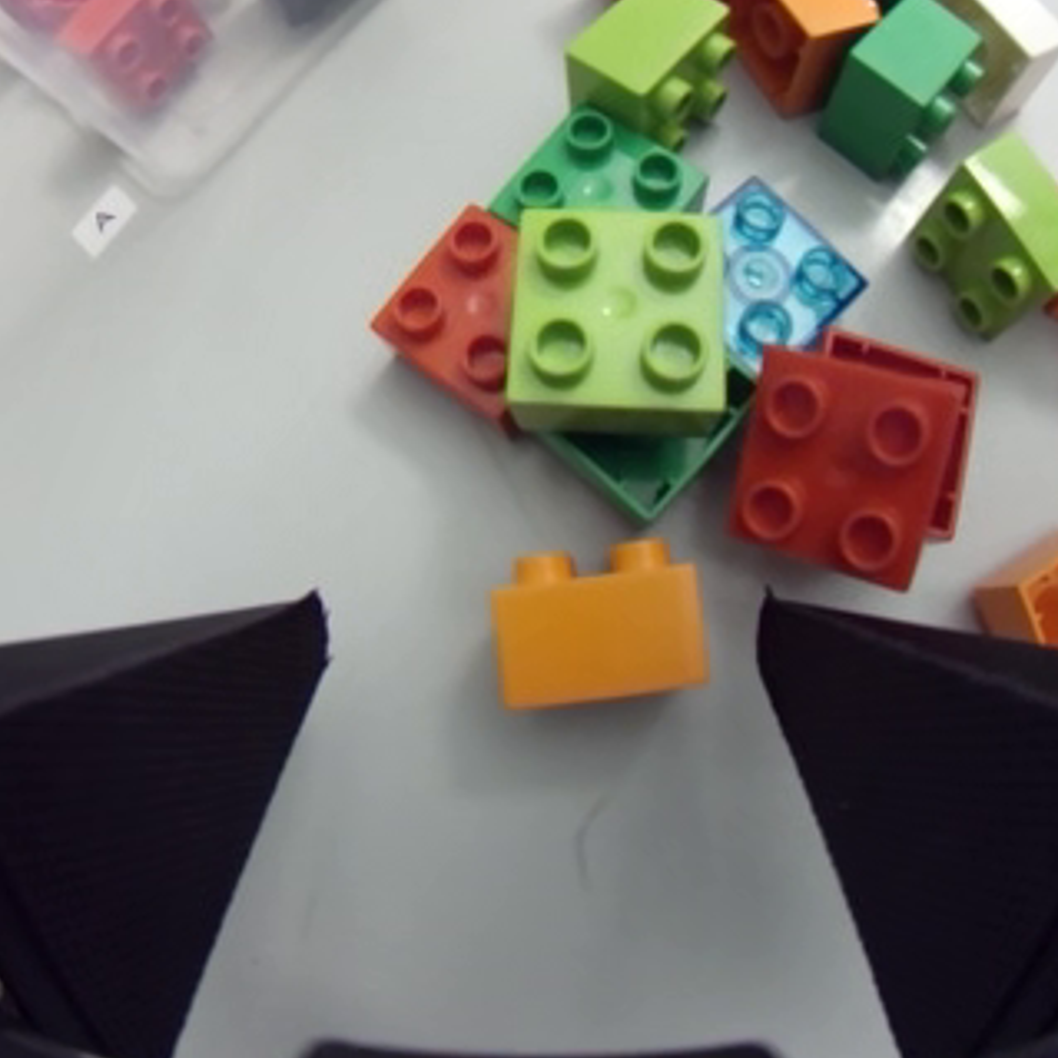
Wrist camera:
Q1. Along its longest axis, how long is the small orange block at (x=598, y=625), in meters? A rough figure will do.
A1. Best guess, 0.03 m.

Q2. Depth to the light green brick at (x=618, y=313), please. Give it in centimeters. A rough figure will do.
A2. Maybe 11 cm.

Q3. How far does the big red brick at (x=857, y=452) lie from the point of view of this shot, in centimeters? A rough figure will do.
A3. That's 10 cm.

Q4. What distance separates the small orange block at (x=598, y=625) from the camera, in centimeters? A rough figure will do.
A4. About 11 cm.

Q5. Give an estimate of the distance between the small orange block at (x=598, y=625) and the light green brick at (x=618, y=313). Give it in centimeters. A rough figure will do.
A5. Straight line: 5 cm.

